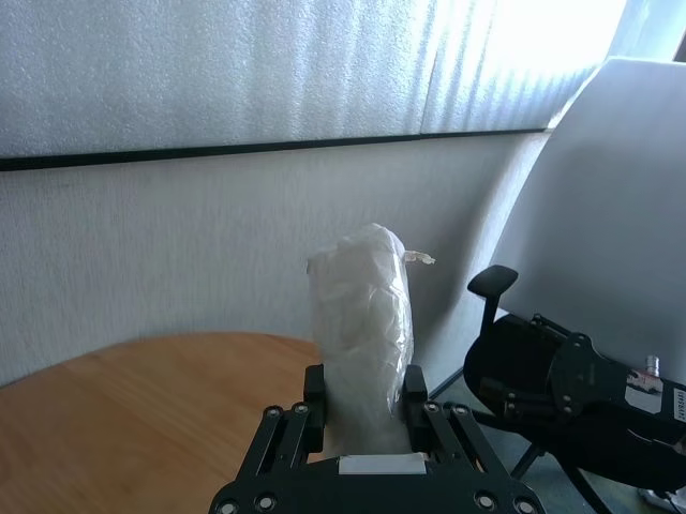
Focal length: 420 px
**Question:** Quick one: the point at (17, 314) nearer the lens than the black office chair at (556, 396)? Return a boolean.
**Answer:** false

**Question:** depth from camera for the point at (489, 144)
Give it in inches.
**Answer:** About 42.6 in from the camera.

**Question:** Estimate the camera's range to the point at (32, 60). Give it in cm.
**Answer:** Maybe 34.7 cm.

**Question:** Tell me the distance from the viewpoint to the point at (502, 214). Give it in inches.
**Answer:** It's roughly 54.0 in from the lens.

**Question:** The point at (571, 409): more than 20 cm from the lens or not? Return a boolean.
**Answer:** true

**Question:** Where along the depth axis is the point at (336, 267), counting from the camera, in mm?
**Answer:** Roughly 179 mm from the viewpoint.

